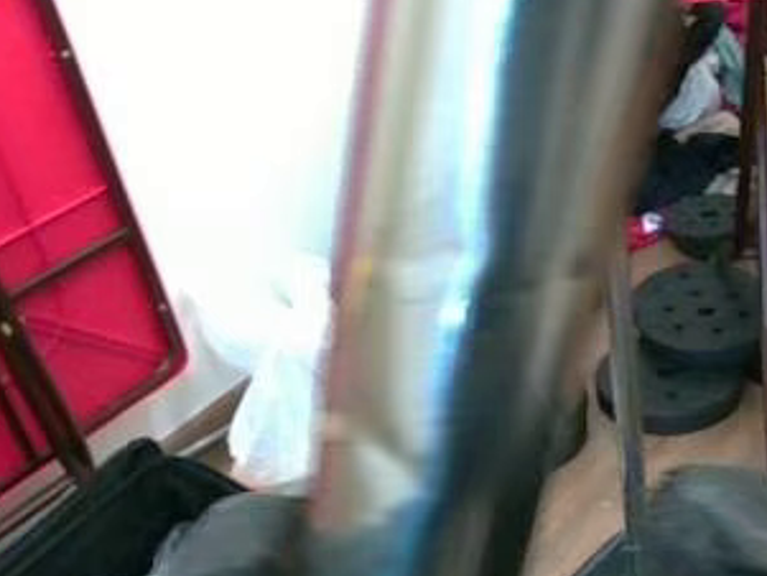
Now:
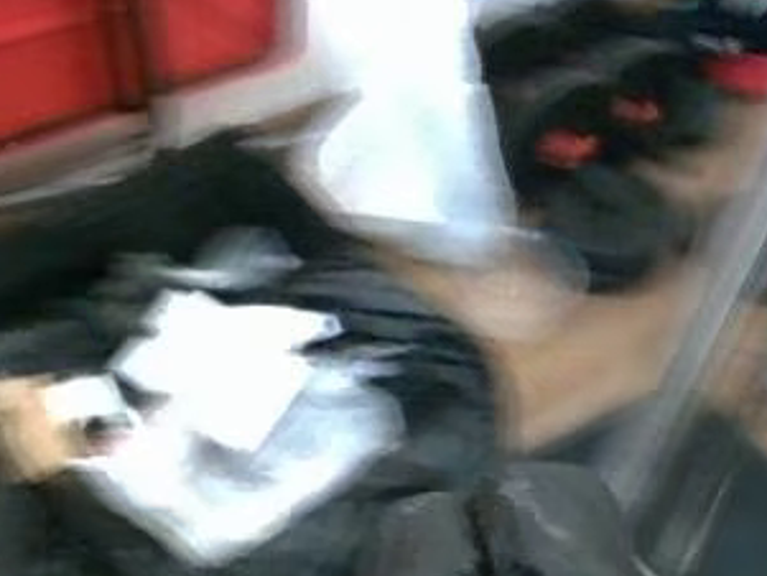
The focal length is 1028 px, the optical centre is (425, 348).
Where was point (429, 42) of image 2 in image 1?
[294, 312]
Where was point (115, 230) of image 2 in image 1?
[46, 571]
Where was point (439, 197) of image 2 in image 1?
hidden
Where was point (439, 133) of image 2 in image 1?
hidden
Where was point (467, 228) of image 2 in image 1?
hidden
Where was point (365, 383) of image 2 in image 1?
out of view
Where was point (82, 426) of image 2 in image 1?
out of view
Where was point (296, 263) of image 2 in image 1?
hidden
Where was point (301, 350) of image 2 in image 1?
out of view
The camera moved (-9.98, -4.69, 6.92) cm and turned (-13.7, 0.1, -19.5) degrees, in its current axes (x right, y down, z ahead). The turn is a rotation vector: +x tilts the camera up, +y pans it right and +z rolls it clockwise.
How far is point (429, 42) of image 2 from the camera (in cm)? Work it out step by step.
Same point in image 1: (294, 312)
Lens distortion: small
With the camera's turn undone = (294, 312) rotated by (13.7, -0.1, 19.5) degrees = (350, 19)
Shift in x = 350 - 429 = -79 px
Pixels from centre = 350 - 425 = -75 px
Depth = (focal length * move right - pixels from centre * move ahead) / shift = (1028 * (-9.98) - (-75) * 6.92) / (-79) = (-10259.44 - (-519)) / (-79) = -9740.44 / (-79) = 123.3 cm
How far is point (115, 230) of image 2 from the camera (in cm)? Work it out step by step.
Same point in image 1: (46, 571)
Lens distortion: small
With the camera's turn undone = (46, 571) rotated by (13.7, -0.1, 19.5) degrees = (36, 189)
Shift in x = 36 - 115 = -79 px
Pixels from centre = 36 - 425 = -389 px
Depth = (focal length * move right - pixels from centre * move ahead) / shift = (1028 * (-9.98) - (-389) * 6.92) / (-79) = (-10259.44 - (-2691.88)) / (-79) = -7567.56 / (-79) = 95.8 cm
